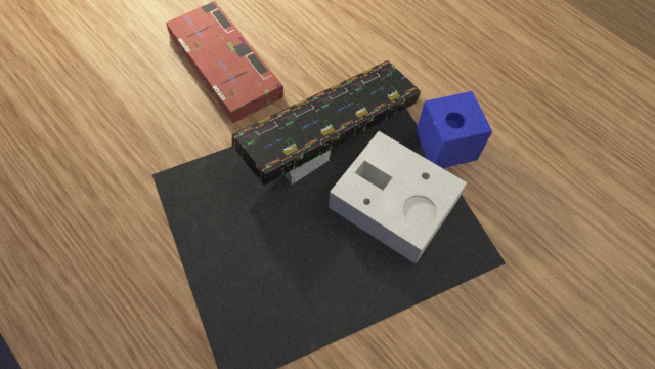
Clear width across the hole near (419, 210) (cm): 4.0 cm
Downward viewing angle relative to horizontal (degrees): 61°
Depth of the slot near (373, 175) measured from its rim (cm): 3.4 cm
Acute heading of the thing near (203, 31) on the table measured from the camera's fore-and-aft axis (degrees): 36°
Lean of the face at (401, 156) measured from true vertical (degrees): 90°
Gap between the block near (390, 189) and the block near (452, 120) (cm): 1.6 cm
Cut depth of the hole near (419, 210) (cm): 0.4 cm
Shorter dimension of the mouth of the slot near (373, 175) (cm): 2.2 cm
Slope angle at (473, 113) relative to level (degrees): 0°
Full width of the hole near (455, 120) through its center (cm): 2.5 cm
